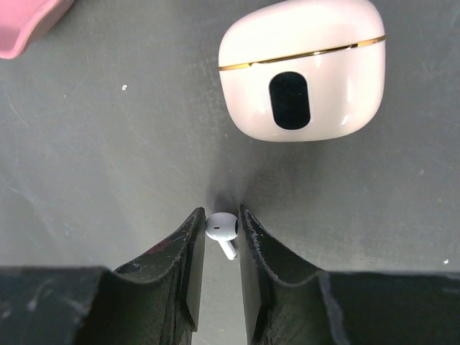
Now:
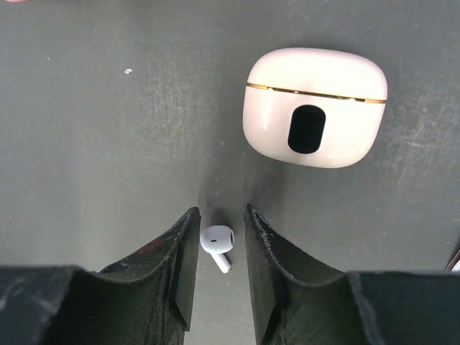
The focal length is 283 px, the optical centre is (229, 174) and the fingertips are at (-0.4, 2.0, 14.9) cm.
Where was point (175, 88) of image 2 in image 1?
[167, 91]
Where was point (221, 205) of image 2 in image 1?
[243, 198]
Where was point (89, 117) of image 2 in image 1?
[109, 139]
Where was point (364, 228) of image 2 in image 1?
[409, 197]
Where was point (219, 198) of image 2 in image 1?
[239, 190]
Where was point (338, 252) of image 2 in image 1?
[385, 229]
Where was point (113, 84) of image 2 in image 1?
[117, 103]
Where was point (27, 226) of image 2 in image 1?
[98, 242]
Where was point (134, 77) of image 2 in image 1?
[131, 91]
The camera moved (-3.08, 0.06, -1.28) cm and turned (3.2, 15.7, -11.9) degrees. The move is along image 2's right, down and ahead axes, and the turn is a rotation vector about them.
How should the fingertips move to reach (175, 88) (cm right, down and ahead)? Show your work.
Same point in image 1: (167, 91)
Lens distortion: small
Corrected for the turn = (167, 91) rotated by (-3.2, -15.7, 11.9) degrees = (100, 81)
Parallax in x = 100 - 175 = -75 px
Pixels from centre = 100 - 229 = -129 px
Depth = (focal length * move right - pixels from centre * move ahead) / parallax = (283 * (-3.08) - (-129) * (-1.28)) / (-75) = (-871.64 - 165.12) / (-75) = -1036.76 / (-75) = 13.8 cm
Right of the camera = (x - centre x) * depth / focal length = (175 - 229) * 13.8 / 283 = -2.6 cm
Down from the camera = (y - centre y) * depth / focal length = (88 - 174) * 13.8 / 283 = -4.2 cm
From the fingertips = (right, down, depth) - fingertips = (-2.6, -4.2, 13.8) - (-0.4, 2.0, 14.9) = (-2.2, -6.2, -1.1) cm
Would closing now pinch that exact spot? no
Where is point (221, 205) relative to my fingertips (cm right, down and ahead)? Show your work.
Same point in image 1: (243, 198)
Lens distortion: small
Corrected for the turn = (243, 198) rotated by (-3.2, -15.7, 11.9) degrees = (158, 209)
Parallax in x = 158 - 221 = -63 px
Pixels from centre = 158 - 229 = -71 px
Depth = (focal length * move right - pixels from centre * move ahead) / parallax = (283 * (-3.08) - (-71) * (-1.28)) / (-63) = (-871.64 - 90.88) / (-63) = -962.52 / (-63) = 15.3 cm
Right of the camera = (x - centre x) * depth / focal length = (221 - 229) * 15.3 / 283 = -0.4 cm
Down from the camera = (y - centre y) * depth / focal length = (205 - 174) * 15.3 / 283 = 1.7 cm
From the fingertips = (right, down, depth) - fingertips = (-0.4, 1.7, 15.3) - (-0.4, 2.0, 14.9) = (0.0, -0.3, 0.4) cm
Would closing now pinch that exact spot? maybe
